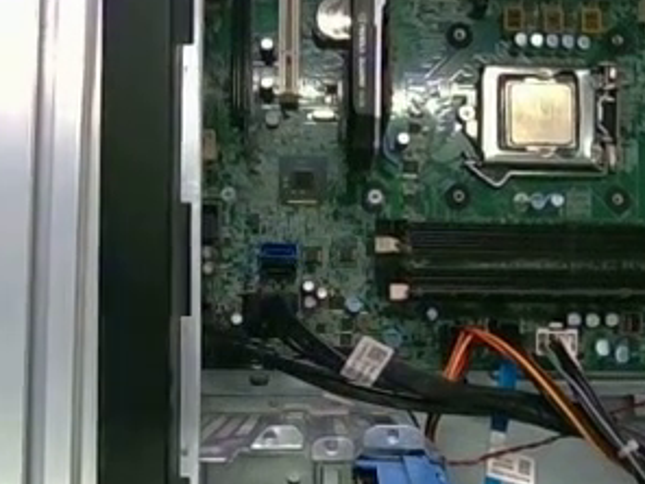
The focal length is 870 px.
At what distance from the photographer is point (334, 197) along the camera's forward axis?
0.40 meters

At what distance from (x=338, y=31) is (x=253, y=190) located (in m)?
0.08

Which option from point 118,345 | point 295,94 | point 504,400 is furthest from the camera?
point 295,94

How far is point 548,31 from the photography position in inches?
16.09

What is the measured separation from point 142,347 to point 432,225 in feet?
0.62

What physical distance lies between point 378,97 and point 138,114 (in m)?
0.12

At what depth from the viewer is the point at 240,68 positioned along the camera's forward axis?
0.40m

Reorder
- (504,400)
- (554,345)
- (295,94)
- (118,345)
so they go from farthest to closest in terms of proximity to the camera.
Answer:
(295,94) → (554,345) → (504,400) → (118,345)

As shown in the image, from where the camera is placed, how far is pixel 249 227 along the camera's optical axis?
39.7 cm

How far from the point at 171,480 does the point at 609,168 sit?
262mm

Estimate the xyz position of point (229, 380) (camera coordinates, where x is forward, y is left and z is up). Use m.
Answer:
(0.399, 0.043, -0.064)

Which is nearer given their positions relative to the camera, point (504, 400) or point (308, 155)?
point (504, 400)

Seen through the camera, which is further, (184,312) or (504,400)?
(504,400)

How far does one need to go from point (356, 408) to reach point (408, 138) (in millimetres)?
127

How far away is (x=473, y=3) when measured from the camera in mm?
411

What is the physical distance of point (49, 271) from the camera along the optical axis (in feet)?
1.35

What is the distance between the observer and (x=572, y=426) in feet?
1.11

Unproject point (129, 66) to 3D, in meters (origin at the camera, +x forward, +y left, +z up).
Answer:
(0.244, 0.052, 0.047)

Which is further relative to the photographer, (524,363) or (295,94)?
(295,94)

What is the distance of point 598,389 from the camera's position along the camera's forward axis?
1.314ft

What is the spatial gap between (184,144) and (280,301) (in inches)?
5.94

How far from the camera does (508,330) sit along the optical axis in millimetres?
384

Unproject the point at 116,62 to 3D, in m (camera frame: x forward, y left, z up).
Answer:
(0.244, 0.056, 0.048)
